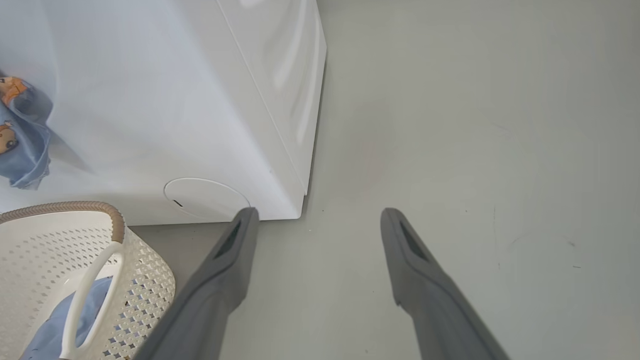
[request] The point at (579, 3) or the point at (629, 59), which one's closer? Reply in plain English.
[reply] The point at (629, 59) is in front.
[request] The point at (354, 254) or the point at (402, 129), which one's closer? Reply in plain English.
[reply] The point at (354, 254) is in front.
[request] The point at (205, 319) or the point at (548, 111), which one's closer? Reply in plain English.
[reply] The point at (205, 319) is in front.
[request] Depth reading at the point at (446, 118)? Reply in plain English.
[reply] It's roughly 47.1 centimetres from the lens.
[request] Determine the distance from the point at (629, 59) to the point at (446, 118). Reply in plain English.
[reply] Somewhere around 28.8 centimetres.
[request] What is the Euclidean distance between the point at (579, 3) and the point at (354, 254)? Reply in plain English.
[reply] Straight line: 62.4 centimetres.
